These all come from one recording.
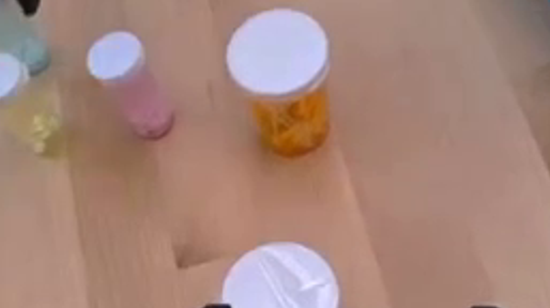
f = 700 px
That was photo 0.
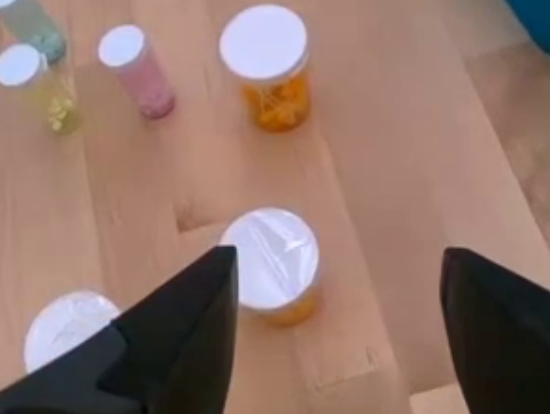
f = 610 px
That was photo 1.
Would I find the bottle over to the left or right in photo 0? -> left
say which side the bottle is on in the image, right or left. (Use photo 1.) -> left
